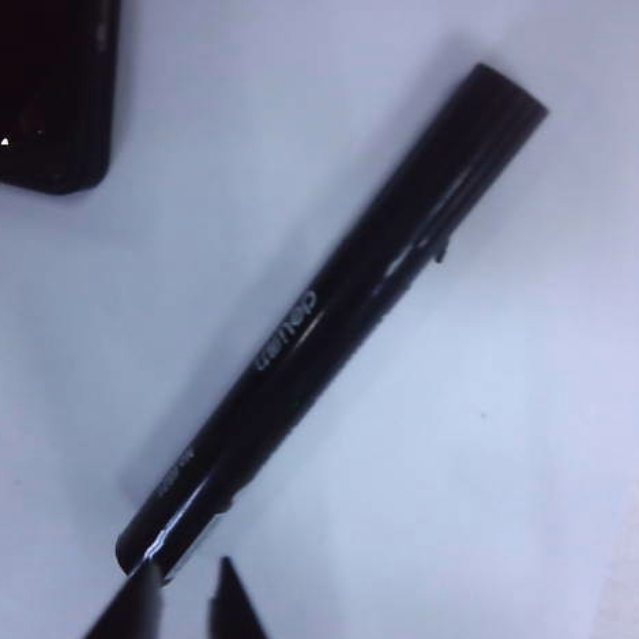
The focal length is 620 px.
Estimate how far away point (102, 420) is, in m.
0.17
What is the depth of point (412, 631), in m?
0.16
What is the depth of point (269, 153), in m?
0.13
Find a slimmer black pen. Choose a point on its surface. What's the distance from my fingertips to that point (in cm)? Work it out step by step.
Where the fingertips would meet: at (191, 566), depth ≈ 9.6 cm
Slimmer black pen: at (488, 119), depth ≈ 10.5 cm
Ahead = object depth - fingertip depth = 10.5 - 9.6 = 0.9 cm
Right of the fingertips ≈ 4.9 cm
Down from the fingertips ≈ -7.2 cm
Distance = √(ahead² + right² + down²) = √(0.9² + 4.9² + (-7.2)²) = 8.8 cm
